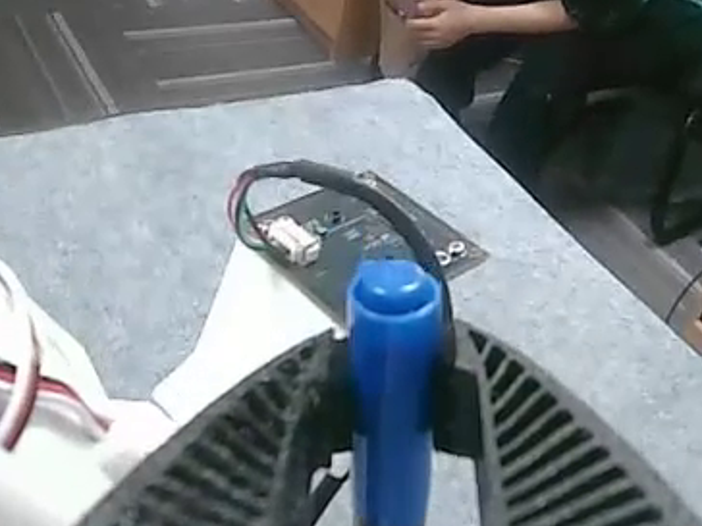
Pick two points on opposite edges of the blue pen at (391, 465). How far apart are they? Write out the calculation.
True size: about 1.2 cm
Edges: (353, 465), (431, 465)
Apparent size = 431 - 353 = 78 px
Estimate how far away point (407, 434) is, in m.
0.130
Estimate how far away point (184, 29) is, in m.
1.927
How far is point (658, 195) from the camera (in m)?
1.692
